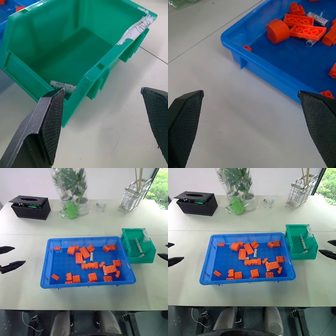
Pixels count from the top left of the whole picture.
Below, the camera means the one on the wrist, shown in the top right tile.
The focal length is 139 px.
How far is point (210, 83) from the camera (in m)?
0.249
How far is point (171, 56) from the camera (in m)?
0.296
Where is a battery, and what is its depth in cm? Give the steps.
Pixel: (317, 18)
Endpoints: (307, 13), (326, 23)
Apparent span = √((326 - 307)² + (23 - 13)²) = 21 px
Physical span ≈ 4.4 cm
Distance from the camera = focal length · physical span / apparent span = 139 · 4.4 / 21 = 29.1 cm
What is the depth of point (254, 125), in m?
0.204
